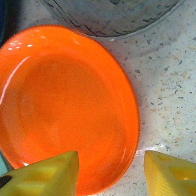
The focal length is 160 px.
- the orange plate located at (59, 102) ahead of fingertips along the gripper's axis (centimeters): 6.3
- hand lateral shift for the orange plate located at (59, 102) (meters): left: 0.047
